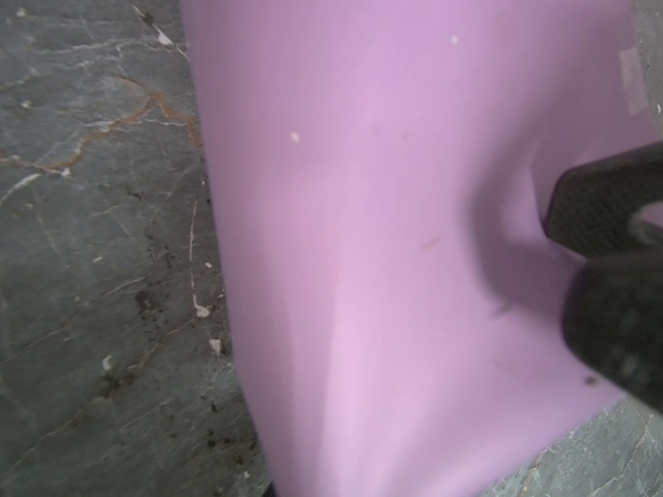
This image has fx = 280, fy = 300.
Q: Taking 20 cm as the threshold, is the spot at (56, 46) beyond it from the camera?
A: no
Q: For this image, determine the depth of the spot at (120, 169). A rough figure will do.
A: around 10 cm
Q: I want to know how far the spot at (102, 353) is from the camera. A rough figure will do.
A: around 9 cm
